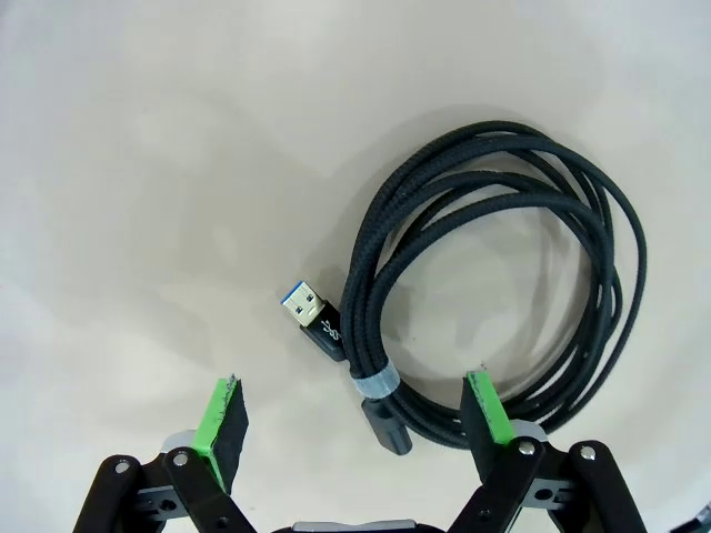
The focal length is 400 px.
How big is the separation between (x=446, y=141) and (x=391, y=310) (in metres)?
0.070

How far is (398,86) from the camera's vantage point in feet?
0.441

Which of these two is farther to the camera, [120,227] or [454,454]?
[454,454]

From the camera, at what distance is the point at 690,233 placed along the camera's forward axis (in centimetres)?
17.5

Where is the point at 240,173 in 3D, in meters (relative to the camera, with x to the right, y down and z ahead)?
(-0.041, -0.035, 0.137)

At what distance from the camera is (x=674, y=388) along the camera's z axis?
8.52 inches

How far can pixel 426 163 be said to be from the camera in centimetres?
13.4

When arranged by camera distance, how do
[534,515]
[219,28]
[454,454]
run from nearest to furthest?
[219,28] → [454,454] → [534,515]

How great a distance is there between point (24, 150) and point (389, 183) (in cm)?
14.9

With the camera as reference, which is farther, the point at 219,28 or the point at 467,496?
the point at 467,496

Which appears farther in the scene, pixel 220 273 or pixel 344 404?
pixel 344 404

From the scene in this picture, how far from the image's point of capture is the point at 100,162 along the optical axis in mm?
127

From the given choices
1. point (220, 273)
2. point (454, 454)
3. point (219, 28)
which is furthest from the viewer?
point (454, 454)

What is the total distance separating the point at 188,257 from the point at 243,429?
0.067 metres

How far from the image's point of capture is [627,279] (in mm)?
176

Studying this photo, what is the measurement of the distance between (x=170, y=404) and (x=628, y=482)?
1.129ft

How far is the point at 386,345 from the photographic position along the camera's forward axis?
0.168 m

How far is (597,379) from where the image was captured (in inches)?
7.35

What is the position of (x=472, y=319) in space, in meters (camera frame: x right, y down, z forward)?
(0.051, 0.020, 0.169)

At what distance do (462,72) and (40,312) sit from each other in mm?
204

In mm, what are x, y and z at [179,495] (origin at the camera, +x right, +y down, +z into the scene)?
(-42, 53, 79)

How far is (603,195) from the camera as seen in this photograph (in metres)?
0.151

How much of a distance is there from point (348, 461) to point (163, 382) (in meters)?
0.097
